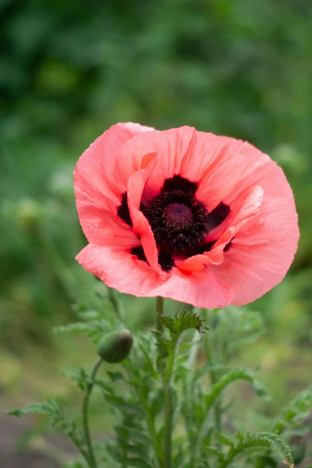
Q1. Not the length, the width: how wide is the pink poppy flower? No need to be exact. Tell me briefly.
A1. About 119 mm across.

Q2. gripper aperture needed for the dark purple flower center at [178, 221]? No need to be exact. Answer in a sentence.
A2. My estimate is 56 mm.

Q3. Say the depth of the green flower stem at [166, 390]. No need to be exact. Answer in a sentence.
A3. I'd say 450 mm.

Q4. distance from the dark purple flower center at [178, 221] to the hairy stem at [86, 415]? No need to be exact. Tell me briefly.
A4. 124 mm

